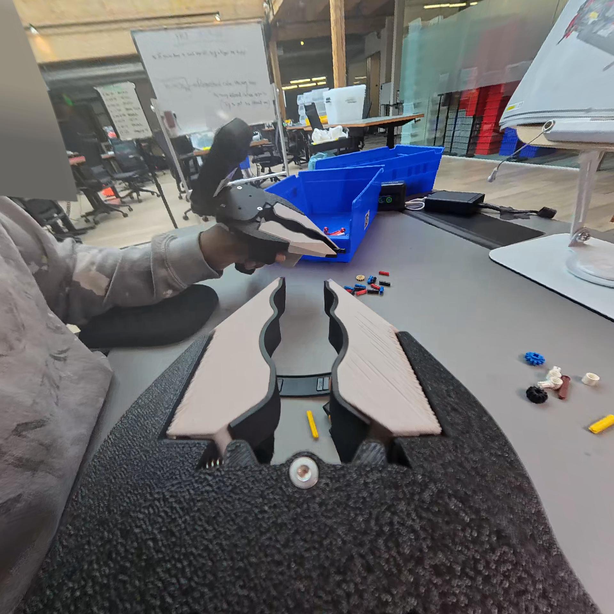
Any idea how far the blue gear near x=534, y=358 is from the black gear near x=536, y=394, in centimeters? Best guess: 4.5 centimeters.
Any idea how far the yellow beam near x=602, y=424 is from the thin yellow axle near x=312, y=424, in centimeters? Best guess: 21.0 centimeters.
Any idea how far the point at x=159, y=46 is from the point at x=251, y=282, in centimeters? Best guess: 240.9 centimeters.
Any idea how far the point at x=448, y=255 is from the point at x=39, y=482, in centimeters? Best guess: 51.8 centimeters.
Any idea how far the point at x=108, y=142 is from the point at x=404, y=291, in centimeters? Best guess: 562.8 centimeters.
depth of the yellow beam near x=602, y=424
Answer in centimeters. About 18.5 centimeters from the camera.
